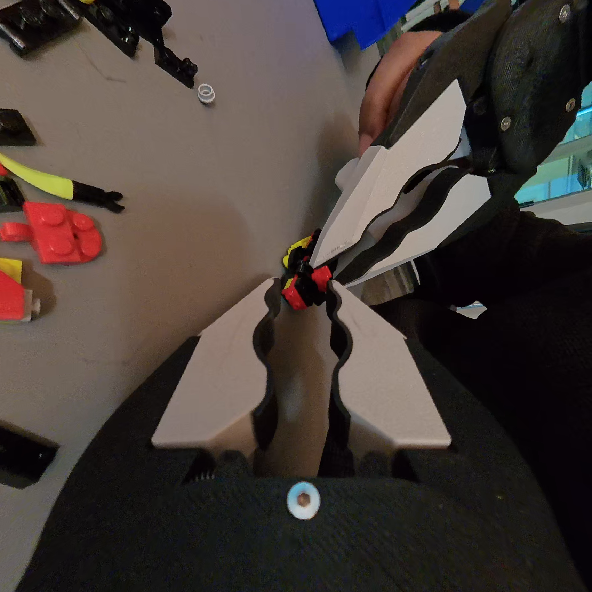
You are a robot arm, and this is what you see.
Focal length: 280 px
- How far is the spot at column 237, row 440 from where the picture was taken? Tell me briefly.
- Somewhere near 66 mm.
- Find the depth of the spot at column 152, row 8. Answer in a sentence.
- It's about 115 mm away.
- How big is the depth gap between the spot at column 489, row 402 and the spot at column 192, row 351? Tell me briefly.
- Looks like 109 mm.
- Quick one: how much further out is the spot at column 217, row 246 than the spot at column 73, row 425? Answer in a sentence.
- It's 53 mm farther away.
